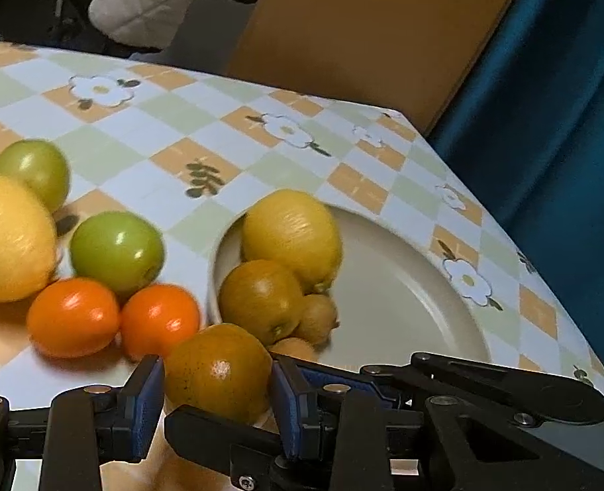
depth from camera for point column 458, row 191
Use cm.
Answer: That's 56.8 cm.
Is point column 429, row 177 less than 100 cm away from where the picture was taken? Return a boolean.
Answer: True
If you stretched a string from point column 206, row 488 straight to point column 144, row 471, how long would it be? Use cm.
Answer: 2.8 cm or so.
